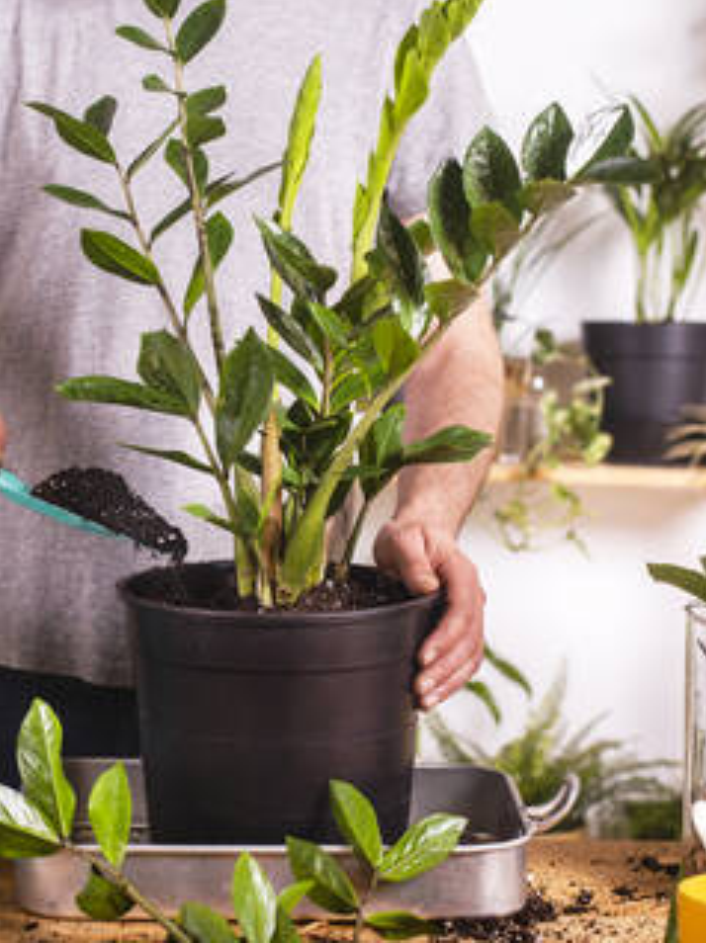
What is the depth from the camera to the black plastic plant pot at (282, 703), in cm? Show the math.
Edges: (124, 604), (443, 604)
Physical span across the line of sight ≈ 20.5 cm
Span in the image = 443 - 124 = 319 px
Focal length ≈ 1490 px
Distance = focal length · physical span / span in the image = 1490 · 20.5 / 319 = 95.8 cm
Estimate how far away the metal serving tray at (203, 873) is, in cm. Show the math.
Edges: (14, 862), (527, 862)
Physical span across the line of sight ≈ 32.9 cm
Span in the image = 527 - 14 = 513 px
Distance = focal length · physical span / span in the image = 1490 · 32.9 / 513 = 95.6 cm
